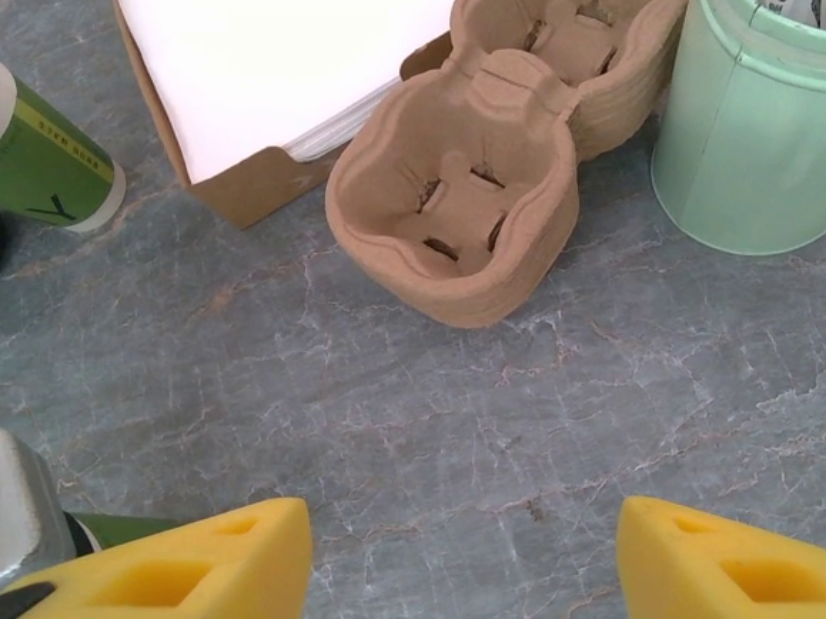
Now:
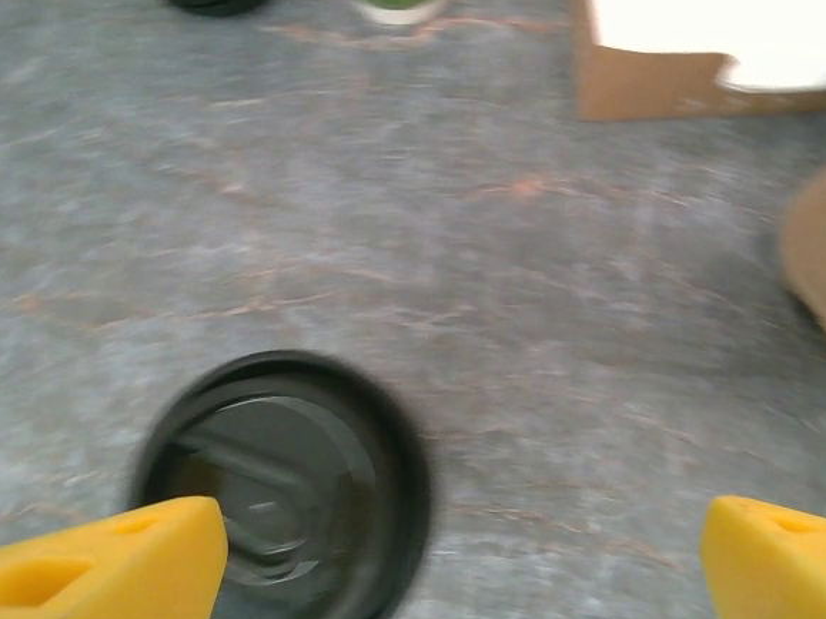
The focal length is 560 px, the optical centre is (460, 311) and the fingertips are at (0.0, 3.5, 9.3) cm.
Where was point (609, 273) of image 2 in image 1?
[297, 330]
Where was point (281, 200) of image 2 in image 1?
[56, 398]
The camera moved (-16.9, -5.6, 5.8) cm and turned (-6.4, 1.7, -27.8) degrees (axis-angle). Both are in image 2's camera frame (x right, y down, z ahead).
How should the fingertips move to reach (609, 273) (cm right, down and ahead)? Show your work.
In image 1: (297, 330)
Lens distortion: small
Corrected for the turn = (297, 330) rotated by (6.4, -1.7, 27.8) degrees = (303, 186)
Shift in x = 303 - 609 = -306 px
Pixels from centre = 303 - 460 = -157 px
Depth = (focal length × move right - pixels from centre × move ahead) / shift = (560 × (-16.9) - (-157) × 5.8) / (-306) = (-9464 - (-910.6)) / (-306) = -8553.4 / (-306) = 28.0 cm
Right of the camera = (x - centre x) × depth / focal length = (609 - 460) × 28.0 / 560 = 7.5 cm
Down from the camera = (y - centre y) × depth / focal length = (273 - 311) × 28.0 / 560 = -1.9 cm
Offset = (right, down, depth) - fingertips = (7.5, -1.9, 28.0) - (0.0, 3.5, 9.3) = (7.5, -5.4, 18.7) cm
Between the fingers? no
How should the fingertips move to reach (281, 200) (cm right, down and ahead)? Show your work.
In image 1: (56, 398)
Lens distortion: small
Corrected for the turn = (56, 398) rotated by (6.4, -1.7, 27.8) degrees = (48, 131)
Shift in x = 48 - 281 = -233 px
Pixels from centre = 48 - 460 = -412 px
Depth = (focal length × move right - pixels from centre × move ahead) / shift = (560 × (-16.9) - (-412) × 5.8) / (-233) = (-9464 - (-2389.6)) / (-233) = -7074.4 / (-233) = 30.4 cm
Right of the camera = (x - centre x) × depth / focal length = (281 - 460) × 30.4 / 560 = -9.7 cm
Down from the camera = (y - centre y) × depth / focal length = (200 - 311) × 30.4 / 560 = -6.0 cm
Offset = (right, down, depth) - fingertips = (-9.7, -6.0, 30.4) - (0.0, 3.5, 9.3) = (-9.7, -9.5, 21.1) cm
Between the fingers? no
